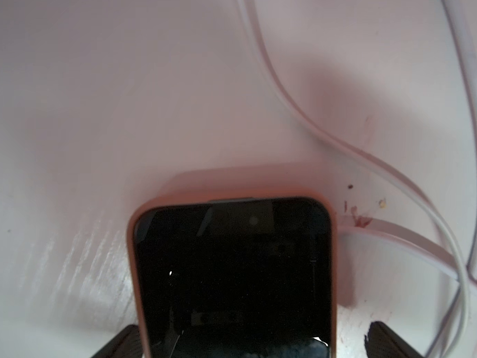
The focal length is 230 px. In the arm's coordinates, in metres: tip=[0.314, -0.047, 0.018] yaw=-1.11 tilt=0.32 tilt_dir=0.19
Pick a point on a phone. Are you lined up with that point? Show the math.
Phone: at (233, 262)
Where the gripper would land: (255, 334)
Gap right in the image ≈ -0.008 m
Gap up in the image ≈ 0.032 m
Image right, in the arm's axes = (cos(yaw), sin(yaw)) = (cos(-1.11), sin(-1.11)) = (0.445, -0.896)
Image up, in the arm's axes = (-sin(yaw), cos(yaw)) = (0.896, 0.445)
Move = gap right * image right + gap up * image up = -0.008 * (0.445, -0.896) + 0.032 * (0.896, 0.445) = (0.025, 0.021) m
Goal = tip + move = (0.314, -0.047) + (0.025, 0.021) = (0.339, -0.026) m
Distance to move = sqrt(0.025^2 + 0.021^2) = 0.033 m
Lined up (within 0.02 m)? 0.033 >= 0.02, so no
